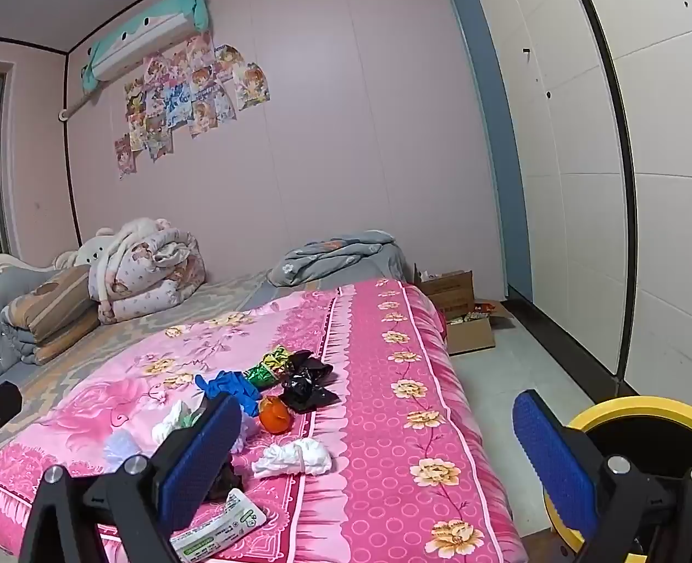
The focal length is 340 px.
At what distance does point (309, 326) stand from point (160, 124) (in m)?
1.949

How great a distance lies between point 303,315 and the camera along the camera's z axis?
0.850 meters

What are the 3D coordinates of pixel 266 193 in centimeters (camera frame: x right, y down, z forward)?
(-46.9, -51.2, 190.6)

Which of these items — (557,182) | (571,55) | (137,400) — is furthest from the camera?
(557,182)

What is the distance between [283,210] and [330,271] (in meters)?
0.663

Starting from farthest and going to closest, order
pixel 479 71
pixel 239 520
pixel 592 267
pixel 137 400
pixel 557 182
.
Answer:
pixel 479 71 → pixel 557 182 → pixel 592 267 → pixel 137 400 → pixel 239 520

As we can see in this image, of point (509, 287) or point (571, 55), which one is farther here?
point (509, 287)

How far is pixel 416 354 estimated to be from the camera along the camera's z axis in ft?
1.850

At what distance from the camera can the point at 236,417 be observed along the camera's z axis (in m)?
0.109

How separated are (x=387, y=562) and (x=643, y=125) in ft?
3.167

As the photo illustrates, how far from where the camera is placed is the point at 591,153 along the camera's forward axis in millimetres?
779

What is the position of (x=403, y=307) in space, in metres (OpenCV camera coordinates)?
(0.133, 0.060, 0.782)

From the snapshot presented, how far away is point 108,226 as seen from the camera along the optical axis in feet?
6.765

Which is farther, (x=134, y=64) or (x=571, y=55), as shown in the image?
(x=134, y=64)

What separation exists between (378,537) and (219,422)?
0.221 metres

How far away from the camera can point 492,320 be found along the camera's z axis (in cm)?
186.1

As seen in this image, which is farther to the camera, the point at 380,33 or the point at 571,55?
the point at 380,33

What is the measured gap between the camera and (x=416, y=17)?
1.516 m

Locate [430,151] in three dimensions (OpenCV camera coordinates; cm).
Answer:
(45.7, -73.0, 174.3)

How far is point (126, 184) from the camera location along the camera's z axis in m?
1.960

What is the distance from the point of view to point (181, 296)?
1.690 metres

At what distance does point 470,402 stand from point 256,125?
183.1 cm

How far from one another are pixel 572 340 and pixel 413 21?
1897 mm
